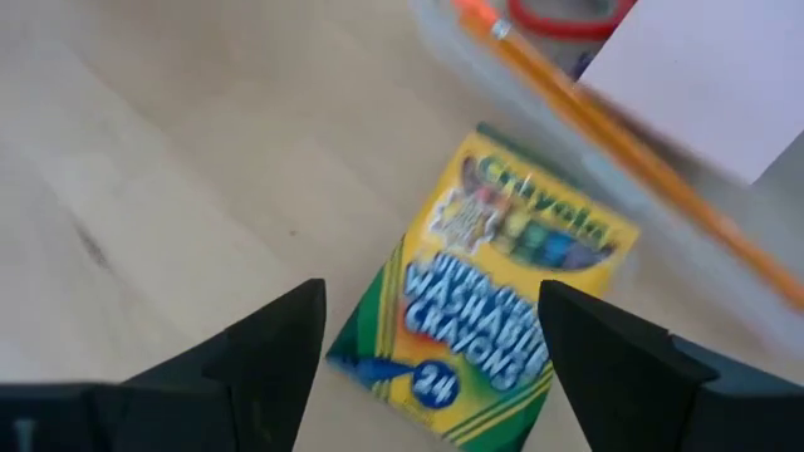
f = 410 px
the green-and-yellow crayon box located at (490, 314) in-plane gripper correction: right: 2.0 centimetres and down: 2.4 centimetres
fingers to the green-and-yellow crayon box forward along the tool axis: 2.8 centimetres
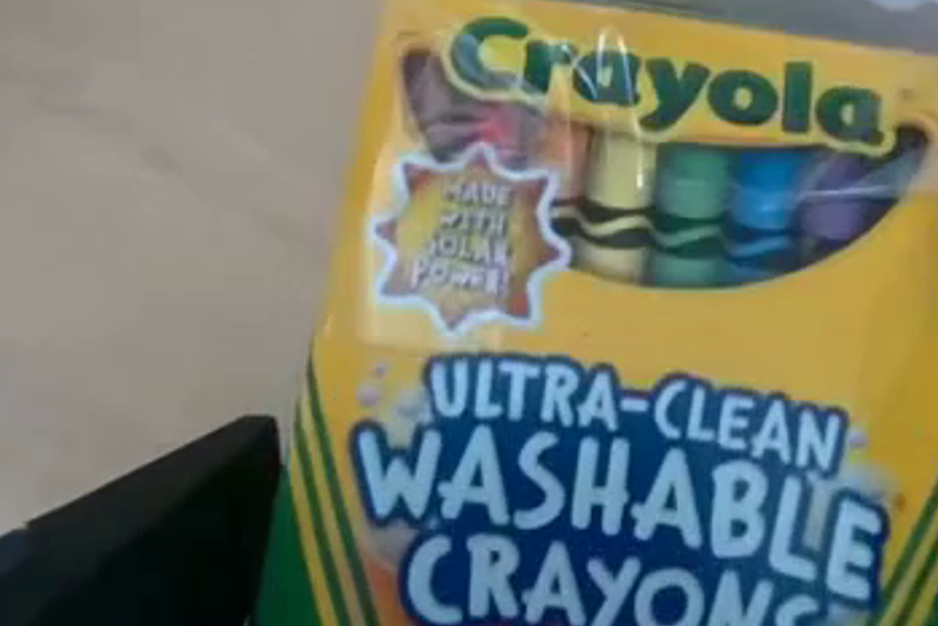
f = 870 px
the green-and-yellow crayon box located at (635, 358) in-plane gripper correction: right: 0.1 centimetres and up: 1.8 centimetres
